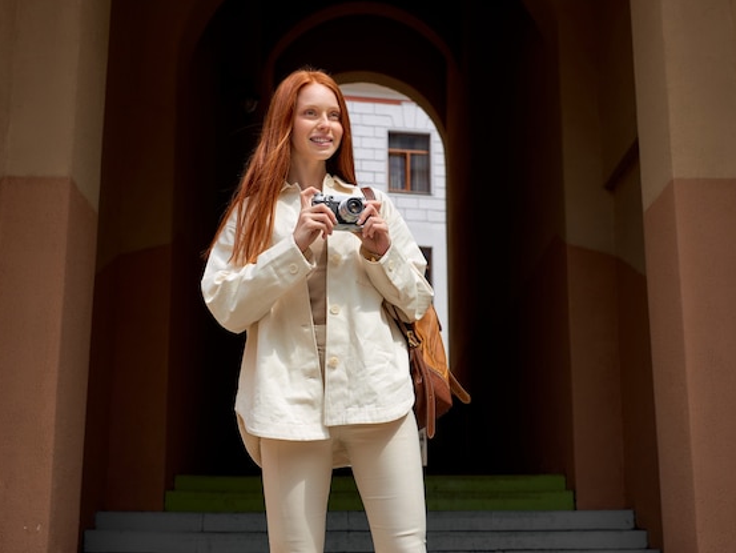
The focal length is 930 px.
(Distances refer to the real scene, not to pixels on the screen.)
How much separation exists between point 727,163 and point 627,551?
1.96m

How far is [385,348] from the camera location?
2420 millimetres

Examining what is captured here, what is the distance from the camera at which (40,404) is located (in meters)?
3.44

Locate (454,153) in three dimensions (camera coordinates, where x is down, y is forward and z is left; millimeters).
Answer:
(-1538, 11694, -1087)

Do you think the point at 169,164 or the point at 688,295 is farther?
the point at 169,164

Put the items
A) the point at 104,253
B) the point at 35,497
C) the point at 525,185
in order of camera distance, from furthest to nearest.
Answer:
the point at 525,185 > the point at 104,253 > the point at 35,497

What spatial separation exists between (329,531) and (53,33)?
259 centimetres

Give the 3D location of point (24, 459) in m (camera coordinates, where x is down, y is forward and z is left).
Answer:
(0.66, 3.39, 1.25)

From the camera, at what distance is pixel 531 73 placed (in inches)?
262

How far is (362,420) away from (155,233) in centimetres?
324

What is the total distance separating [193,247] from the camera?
6.07 meters

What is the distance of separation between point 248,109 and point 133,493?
3.95 m

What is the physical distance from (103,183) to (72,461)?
1836 mm

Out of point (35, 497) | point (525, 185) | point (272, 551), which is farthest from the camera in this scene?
point (525, 185)

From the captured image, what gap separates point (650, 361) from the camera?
15.0 feet

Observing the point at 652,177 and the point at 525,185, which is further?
the point at 525,185

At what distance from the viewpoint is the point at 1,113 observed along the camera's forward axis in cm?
362

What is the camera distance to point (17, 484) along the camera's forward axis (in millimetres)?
3381

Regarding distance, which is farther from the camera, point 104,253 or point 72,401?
point 104,253

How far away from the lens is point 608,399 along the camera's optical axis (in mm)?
5027

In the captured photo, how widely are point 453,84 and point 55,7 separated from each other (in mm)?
8151

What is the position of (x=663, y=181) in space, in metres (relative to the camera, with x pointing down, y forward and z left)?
(-0.38, 3.69, -1.17)

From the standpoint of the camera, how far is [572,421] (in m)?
5.03
